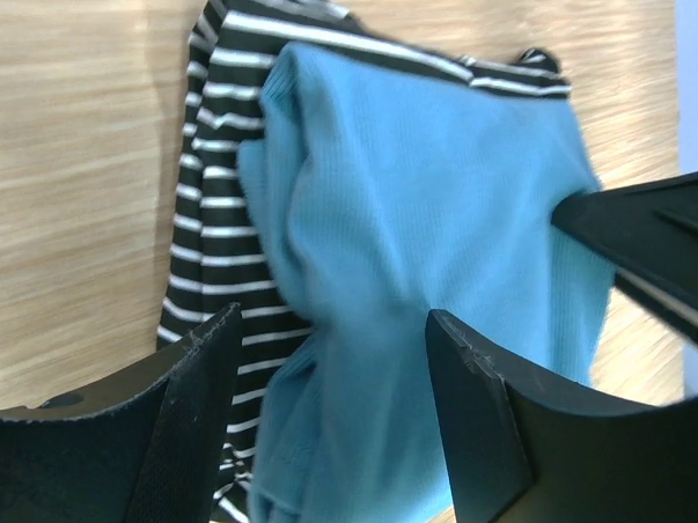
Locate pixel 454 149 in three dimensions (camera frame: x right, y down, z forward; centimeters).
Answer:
(3.7, -3.9, 15.9)

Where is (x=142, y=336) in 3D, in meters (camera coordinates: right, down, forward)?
(-0.071, 0.026, 0.155)

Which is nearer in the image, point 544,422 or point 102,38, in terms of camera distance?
point 544,422

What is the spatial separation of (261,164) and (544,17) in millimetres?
206

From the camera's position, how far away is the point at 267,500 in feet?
0.45

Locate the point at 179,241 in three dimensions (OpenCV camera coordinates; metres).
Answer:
(-0.055, -0.007, 0.147)

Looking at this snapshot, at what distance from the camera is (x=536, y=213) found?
17.5 cm

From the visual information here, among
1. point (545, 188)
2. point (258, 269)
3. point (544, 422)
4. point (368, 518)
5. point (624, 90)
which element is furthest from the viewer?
point (624, 90)

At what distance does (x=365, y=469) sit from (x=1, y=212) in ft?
0.42

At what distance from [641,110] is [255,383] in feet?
1.08

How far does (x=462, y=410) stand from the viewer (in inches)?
4.24

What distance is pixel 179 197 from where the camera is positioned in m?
0.15

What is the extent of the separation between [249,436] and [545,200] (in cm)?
14.1

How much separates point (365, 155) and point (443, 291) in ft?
0.16

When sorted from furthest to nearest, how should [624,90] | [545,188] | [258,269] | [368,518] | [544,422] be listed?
[624,90] > [545,188] > [258,269] > [368,518] > [544,422]

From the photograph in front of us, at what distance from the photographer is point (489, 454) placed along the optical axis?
0.295 feet

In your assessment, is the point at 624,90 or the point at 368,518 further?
the point at 624,90

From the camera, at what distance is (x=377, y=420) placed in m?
0.13

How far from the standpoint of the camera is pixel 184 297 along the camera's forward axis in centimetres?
14.8

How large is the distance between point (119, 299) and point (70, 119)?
0.190ft

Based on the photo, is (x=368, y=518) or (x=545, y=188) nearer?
(x=368, y=518)

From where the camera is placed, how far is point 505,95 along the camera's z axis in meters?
0.20

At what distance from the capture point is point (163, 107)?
0.498 ft
